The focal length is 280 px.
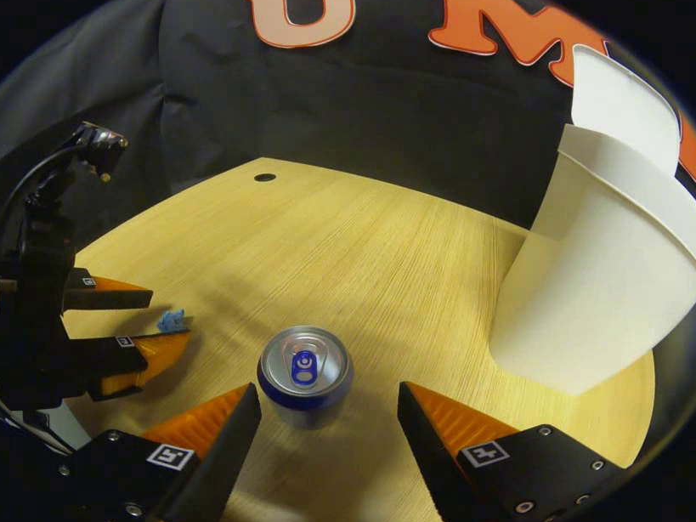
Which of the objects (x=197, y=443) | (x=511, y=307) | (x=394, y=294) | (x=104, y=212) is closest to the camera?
(x=197, y=443)

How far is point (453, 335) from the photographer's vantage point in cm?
29.4

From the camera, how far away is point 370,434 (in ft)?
0.64

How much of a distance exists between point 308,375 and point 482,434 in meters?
0.10

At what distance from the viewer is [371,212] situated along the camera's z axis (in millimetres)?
495

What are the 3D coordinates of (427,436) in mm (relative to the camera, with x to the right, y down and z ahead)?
(36, 84, 91)

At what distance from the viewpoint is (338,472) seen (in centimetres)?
16.1

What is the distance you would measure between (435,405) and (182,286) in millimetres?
331

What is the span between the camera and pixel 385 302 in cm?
32.8

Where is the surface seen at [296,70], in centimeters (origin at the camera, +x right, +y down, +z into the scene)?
(-10.2, -49.1, 46.4)

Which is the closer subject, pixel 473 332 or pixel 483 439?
pixel 483 439

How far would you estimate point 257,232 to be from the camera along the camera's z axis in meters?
0.42

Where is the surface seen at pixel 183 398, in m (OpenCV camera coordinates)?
(-0.158, 0.151, 0.196)

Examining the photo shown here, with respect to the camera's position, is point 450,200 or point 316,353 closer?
point 316,353

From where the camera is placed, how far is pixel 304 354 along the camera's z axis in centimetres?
14.1

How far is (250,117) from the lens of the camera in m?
0.59

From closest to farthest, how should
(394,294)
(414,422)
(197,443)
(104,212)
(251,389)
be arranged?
(197,443)
(414,422)
(251,389)
(394,294)
(104,212)

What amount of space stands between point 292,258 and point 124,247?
0.32m

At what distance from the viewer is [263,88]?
0.53 meters

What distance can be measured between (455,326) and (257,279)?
25.7 cm

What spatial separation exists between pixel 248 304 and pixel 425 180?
0.47 meters

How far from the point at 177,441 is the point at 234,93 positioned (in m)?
0.75
